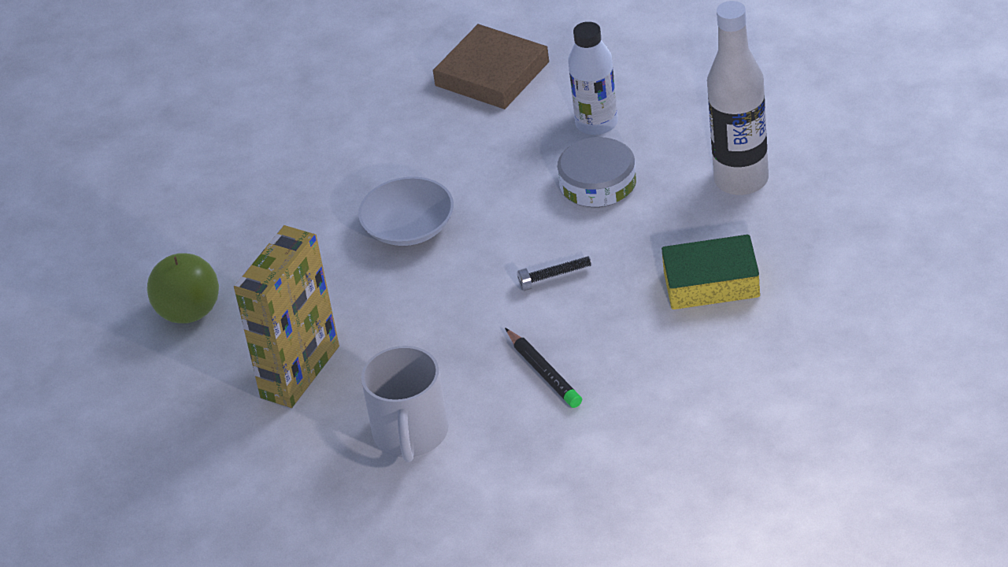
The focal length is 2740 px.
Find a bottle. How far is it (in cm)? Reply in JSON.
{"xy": [736, 108], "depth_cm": 288.8}
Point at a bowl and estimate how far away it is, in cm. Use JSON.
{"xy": [406, 210], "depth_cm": 300.5}
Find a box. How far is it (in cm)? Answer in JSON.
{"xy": [287, 316], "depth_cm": 274.7}
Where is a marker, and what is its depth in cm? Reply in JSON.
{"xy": [545, 369], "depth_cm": 279.1}
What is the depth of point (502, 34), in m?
3.18
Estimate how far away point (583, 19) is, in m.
3.22
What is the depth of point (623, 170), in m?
2.97
